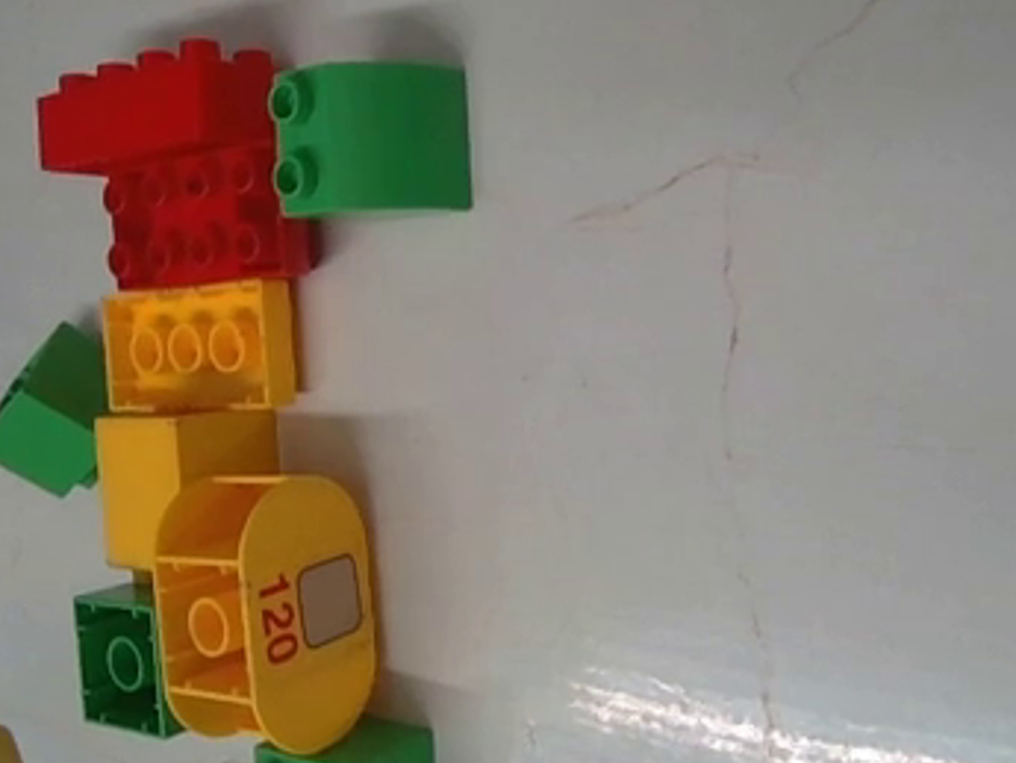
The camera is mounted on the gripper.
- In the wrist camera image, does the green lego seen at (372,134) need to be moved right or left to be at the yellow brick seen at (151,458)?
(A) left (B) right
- (A)
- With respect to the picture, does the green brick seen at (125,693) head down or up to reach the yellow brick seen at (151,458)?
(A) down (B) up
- (B)
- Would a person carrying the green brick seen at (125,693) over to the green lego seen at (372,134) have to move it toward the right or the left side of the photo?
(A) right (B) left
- (A)
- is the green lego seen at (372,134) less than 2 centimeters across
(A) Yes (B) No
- (B)
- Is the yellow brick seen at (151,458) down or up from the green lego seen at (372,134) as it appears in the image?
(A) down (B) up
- (A)
